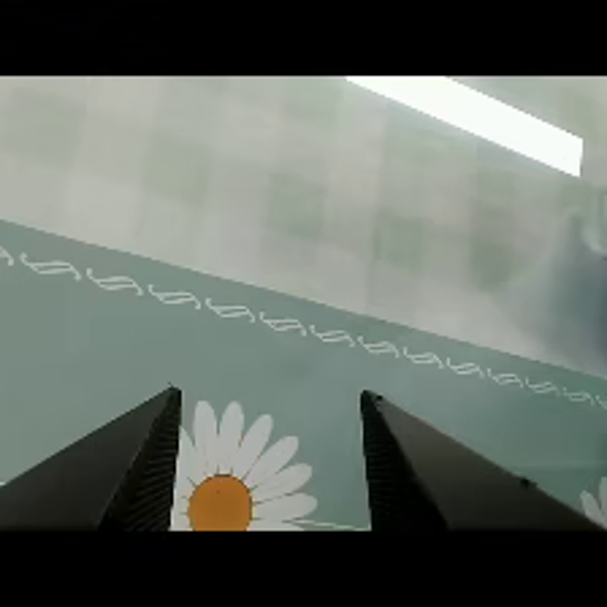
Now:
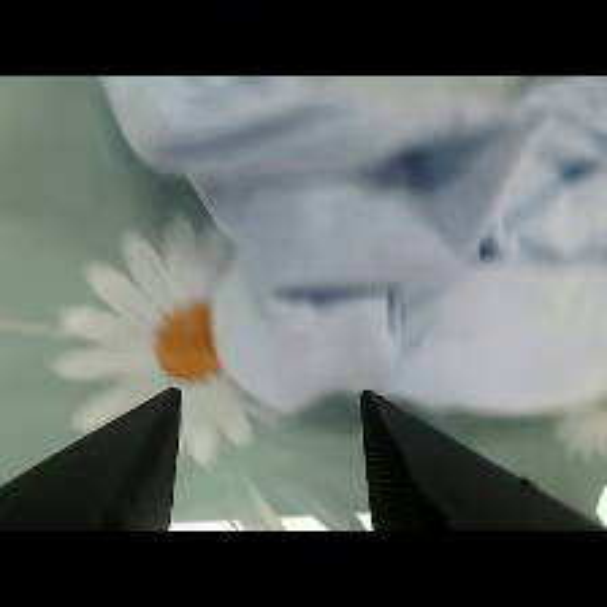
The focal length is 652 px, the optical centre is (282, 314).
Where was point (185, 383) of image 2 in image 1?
hidden
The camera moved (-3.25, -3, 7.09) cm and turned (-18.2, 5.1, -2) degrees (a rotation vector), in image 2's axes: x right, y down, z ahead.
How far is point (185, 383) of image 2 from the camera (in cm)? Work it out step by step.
Same point in image 1: hidden, so can't triangulate
Estimated depth ~ 29.8 cm
